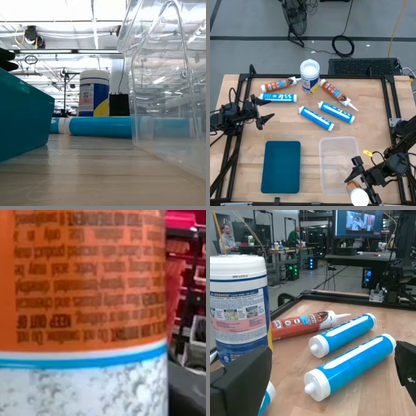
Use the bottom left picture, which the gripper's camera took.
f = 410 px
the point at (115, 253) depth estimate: 2.7 inches
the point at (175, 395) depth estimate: 3.4 inches
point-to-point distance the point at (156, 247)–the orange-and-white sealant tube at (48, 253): 0.9 inches
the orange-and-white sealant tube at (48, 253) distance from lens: 2.5 inches
